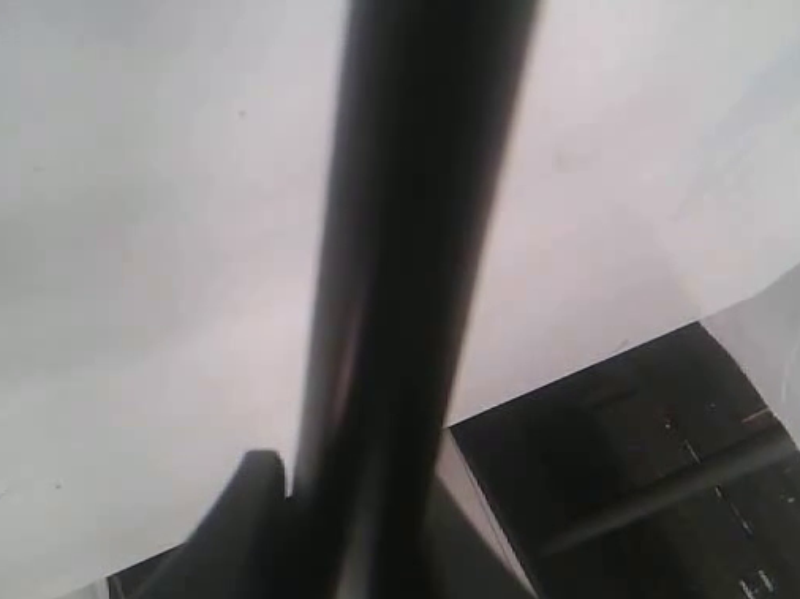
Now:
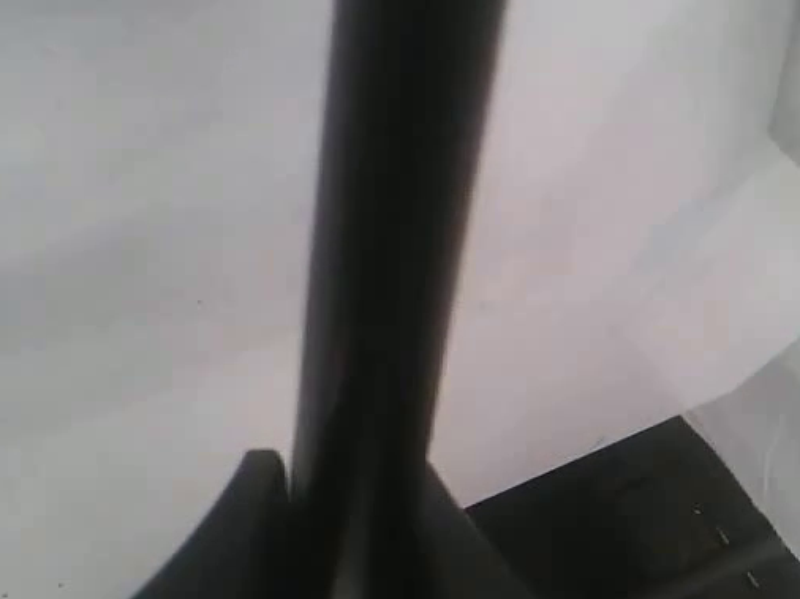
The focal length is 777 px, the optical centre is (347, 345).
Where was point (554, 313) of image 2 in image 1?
[620, 184]
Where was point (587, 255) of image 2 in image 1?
[675, 105]
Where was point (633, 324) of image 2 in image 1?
[691, 206]
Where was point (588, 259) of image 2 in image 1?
[675, 112]
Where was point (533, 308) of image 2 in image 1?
[602, 175]
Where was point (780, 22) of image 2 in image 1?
out of view
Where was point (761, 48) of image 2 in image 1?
out of view
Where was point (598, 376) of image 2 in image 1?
[639, 270]
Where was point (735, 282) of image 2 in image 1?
out of view
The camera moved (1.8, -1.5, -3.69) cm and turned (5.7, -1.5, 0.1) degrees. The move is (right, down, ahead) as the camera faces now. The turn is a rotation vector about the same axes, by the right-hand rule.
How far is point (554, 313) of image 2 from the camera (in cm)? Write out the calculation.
Same point in image 1: (620, 184)
Lens distortion: small
Without the rotation = (620, 184) rotated by (-5.7, 1.5, -0.1) degrees = (638, 262)
Shift in x = 638 − 554 = 84 px
Pixels from centre = 638 − 347 = 291 px
Depth = (focal length × move right − pixels from centre × move ahead) ÷ shift = (777 × 1.8 − 291 × (-3.69)) ÷ 84 = (1398.6 − (-1073.79)) ÷ 84 = 2472.39 ÷ 84 = 29.4 cm
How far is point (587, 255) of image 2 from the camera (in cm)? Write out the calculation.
Same point in image 1: (675, 105)
Lens distortion: small
Without the rotation = (675, 105) rotated by (-5.7, 1.5, -0.1) degrees = (690, 185)
Shift in x = 690 − 587 = 103 px
Pixels from centre = 690 − 347 = 343 px
Depth = (focal length × move right − pixels from centre × move ahead) ÷ shift = (777 × 1.8 − 343 × (-3.69)) ÷ 103 = (1398.6 − (-1265.67)) ÷ 103 = 2664.27 ÷ 103 = 25.9 cm
